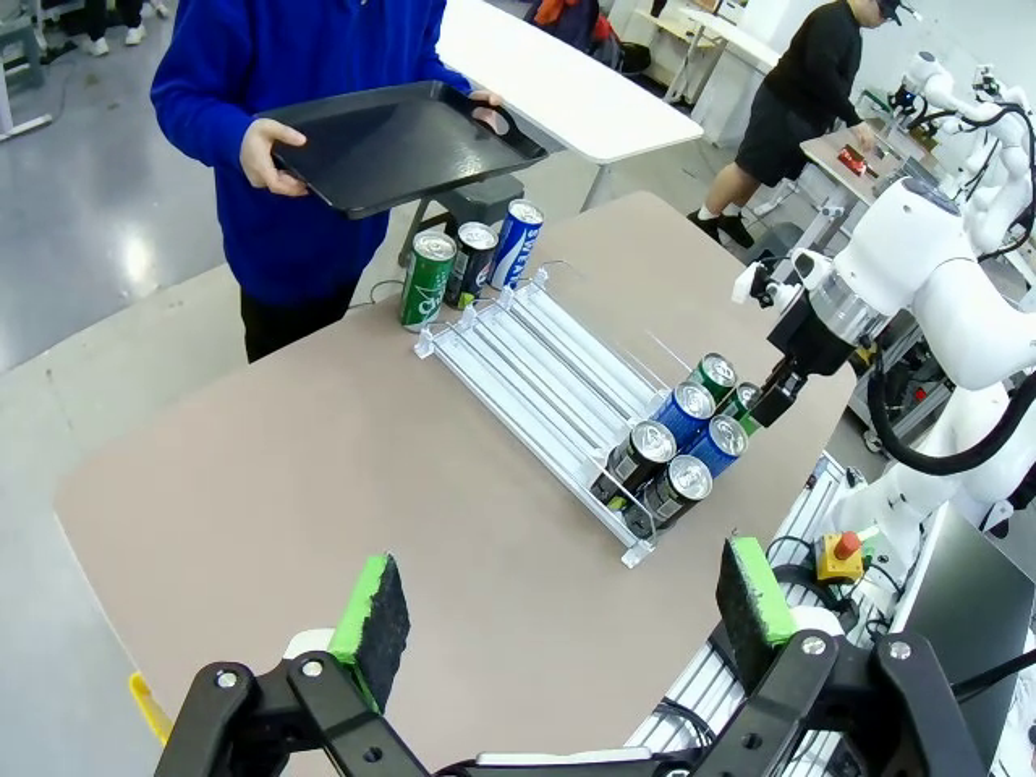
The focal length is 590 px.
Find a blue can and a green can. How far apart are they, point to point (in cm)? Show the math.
Blue can: pixel (688, 408), depth ≈ 62.2 cm
Green can: pixel (714, 371), depth ≈ 66.8 cm
Offset across the image ≈ 6.3 cm
Depth offset = 66.8 − 62.2 = 4.6 cm
Straight-line distance = √(offset across the image² + depth offset²) = √(6.3² + 4.6²) = 7.8 cm
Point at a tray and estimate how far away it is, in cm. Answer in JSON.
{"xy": [386, 146], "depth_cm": 69.4}
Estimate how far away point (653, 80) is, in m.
3.832
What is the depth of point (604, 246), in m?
0.995
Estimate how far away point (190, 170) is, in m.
2.110
